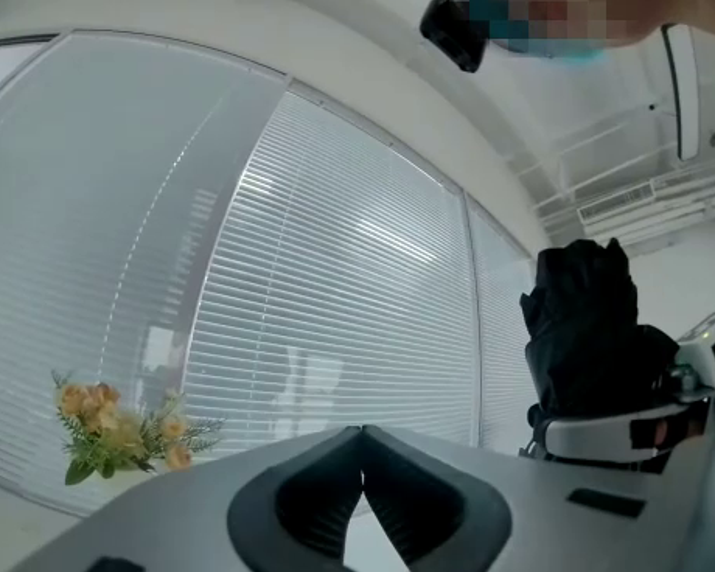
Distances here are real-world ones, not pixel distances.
how far away is the point at <453, 266> from the point at <543, 232> 2.458 meters
What distance separates the point at <499, 244> from the camera? 1.460 meters
what is distance of the point at <490, 400> to the camera 0.928 meters
